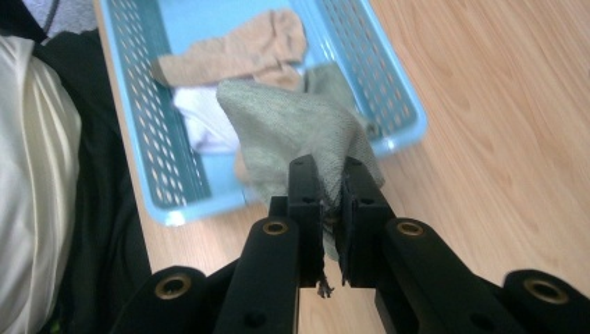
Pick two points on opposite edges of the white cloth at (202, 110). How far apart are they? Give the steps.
Actual size ≈ 6.8 cm
Opposite edges: (193, 87), (218, 152)
Apparent size = √((218 − 193)² + (152 − 87)²) = 70 px
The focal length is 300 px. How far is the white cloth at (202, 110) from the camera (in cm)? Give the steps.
Depth = focal length × actual size ÷ apparent size = 300 × 6.8 ÷ 70 = 29.1 cm
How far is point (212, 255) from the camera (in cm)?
27.4
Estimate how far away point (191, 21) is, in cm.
33.8
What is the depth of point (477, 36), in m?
0.341
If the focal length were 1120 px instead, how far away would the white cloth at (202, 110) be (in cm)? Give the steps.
Depth = focal length × actual size ÷ apparent size = 1120 × 6.8 ÷ 70 = 108.8 cm
